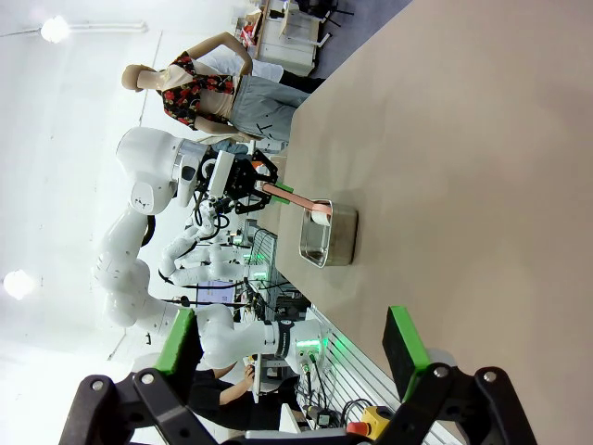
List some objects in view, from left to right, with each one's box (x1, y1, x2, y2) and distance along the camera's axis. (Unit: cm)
- mannequin: [122, 32, 309, 142]; 146.5 cm
- white desk: [254, 0, 319, 76]; 388.8 cm
- metal container: [299, 199, 358, 268]; 58.3 cm

